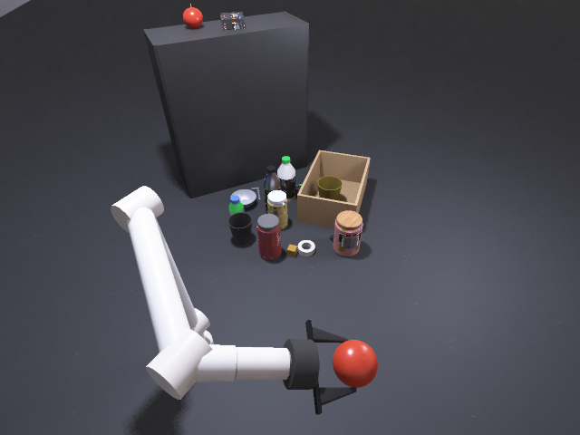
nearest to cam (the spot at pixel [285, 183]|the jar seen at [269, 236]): jar seen at [269, 236]
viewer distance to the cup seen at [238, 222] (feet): 4
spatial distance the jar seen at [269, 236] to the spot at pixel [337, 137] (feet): 3
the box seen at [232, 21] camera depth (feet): 4
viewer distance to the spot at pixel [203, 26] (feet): 4
